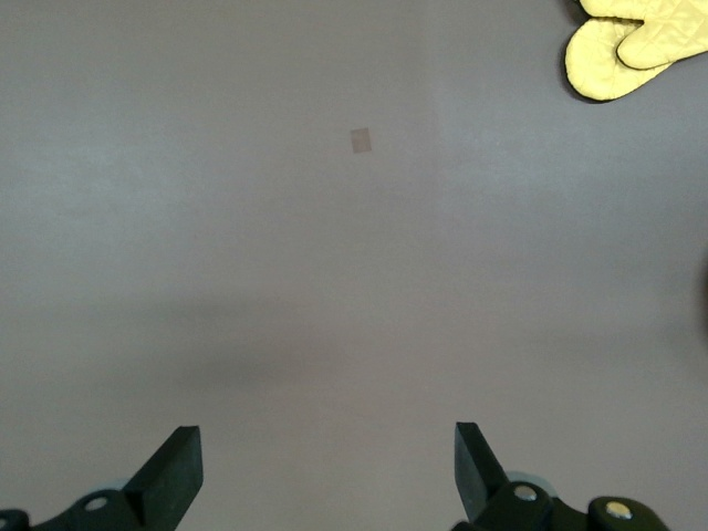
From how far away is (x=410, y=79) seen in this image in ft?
1.77

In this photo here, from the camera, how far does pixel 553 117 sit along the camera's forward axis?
54.1 cm

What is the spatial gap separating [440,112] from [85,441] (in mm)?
667

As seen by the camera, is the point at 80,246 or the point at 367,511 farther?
the point at 367,511

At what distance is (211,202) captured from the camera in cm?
56.1

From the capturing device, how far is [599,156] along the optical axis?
1.790 ft

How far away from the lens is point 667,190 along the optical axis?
0.55 meters

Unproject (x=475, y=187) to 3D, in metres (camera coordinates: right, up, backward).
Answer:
(0.152, 0.107, -0.553)

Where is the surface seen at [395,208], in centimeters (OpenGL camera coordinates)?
(4.9, 8.0, -55.7)

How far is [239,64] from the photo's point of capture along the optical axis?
1.773 feet

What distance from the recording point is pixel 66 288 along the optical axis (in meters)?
0.58

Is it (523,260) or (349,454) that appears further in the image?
(349,454)

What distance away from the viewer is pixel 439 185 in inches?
21.76

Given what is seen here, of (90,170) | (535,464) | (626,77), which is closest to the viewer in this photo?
(626,77)

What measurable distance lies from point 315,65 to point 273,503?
0.60 meters

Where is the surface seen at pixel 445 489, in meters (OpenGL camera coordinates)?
(0.124, -0.310, -0.602)

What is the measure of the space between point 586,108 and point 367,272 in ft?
1.14

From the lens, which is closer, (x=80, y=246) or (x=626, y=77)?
(x=626, y=77)

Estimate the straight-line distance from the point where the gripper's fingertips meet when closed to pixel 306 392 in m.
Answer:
0.44

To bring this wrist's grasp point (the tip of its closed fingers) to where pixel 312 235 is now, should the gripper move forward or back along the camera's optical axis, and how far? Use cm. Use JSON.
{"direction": "forward", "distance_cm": 39.9}

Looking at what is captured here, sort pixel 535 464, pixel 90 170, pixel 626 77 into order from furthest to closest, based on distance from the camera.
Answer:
pixel 535 464
pixel 90 170
pixel 626 77

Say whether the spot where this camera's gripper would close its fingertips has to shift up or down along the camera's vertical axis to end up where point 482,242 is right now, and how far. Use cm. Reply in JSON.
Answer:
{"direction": "up", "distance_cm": 9.8}

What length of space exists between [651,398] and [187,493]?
645 millimetres

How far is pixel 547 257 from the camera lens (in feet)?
1.84

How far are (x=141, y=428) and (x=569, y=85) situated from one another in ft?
2.41

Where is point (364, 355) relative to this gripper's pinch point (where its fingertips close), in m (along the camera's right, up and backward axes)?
(0.020, -0.053, -0.416)

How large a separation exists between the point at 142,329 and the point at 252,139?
11.69 inches
